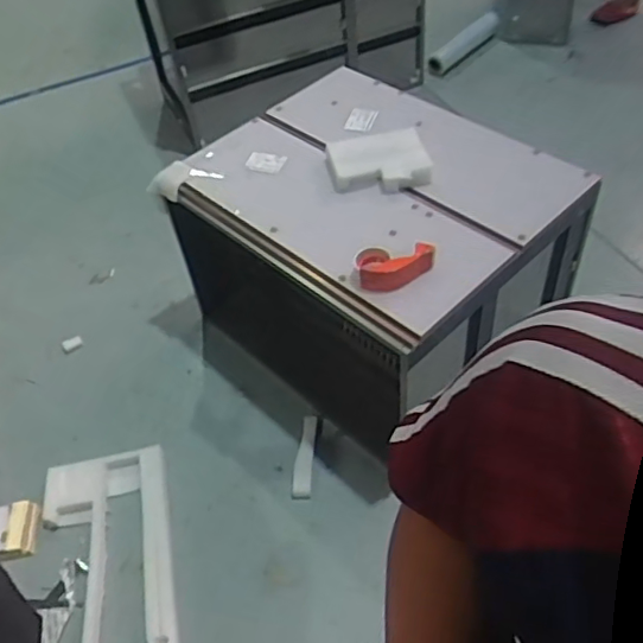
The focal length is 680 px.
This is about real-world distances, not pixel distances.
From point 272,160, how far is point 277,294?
17.83 inches

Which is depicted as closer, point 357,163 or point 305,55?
point 357,163

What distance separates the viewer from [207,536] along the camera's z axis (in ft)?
5.509

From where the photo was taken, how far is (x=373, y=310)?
1.432 meters

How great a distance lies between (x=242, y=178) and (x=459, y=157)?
54.2 centimetres

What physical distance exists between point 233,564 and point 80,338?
0.938 meters

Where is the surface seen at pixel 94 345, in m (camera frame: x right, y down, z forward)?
(-0.722, 0.077, 2.149)

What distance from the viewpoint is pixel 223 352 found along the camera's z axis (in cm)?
204.9

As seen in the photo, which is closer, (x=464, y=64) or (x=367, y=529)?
(x=367, y=529)

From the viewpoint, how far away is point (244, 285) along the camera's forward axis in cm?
211.0

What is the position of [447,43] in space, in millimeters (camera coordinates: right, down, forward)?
(510, -1123, 2732)

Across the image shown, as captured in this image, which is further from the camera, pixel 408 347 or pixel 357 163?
pixel 357 163

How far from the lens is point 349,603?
1569mm

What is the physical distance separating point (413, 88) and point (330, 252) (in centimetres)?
151.5

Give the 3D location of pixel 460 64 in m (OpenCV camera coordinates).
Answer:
(0.565, -1.042, 2.744)

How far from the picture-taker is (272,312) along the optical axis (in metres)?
2.032

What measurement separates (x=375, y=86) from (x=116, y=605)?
1.506 metres

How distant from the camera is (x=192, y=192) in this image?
1.733 meters

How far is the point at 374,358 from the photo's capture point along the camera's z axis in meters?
1.921

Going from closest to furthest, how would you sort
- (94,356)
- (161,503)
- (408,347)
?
(408,347) → (161,503) → (94,356)

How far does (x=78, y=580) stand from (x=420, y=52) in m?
2.218

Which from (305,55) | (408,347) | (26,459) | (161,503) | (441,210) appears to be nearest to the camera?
(408,347)

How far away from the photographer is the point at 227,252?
2.019 metres
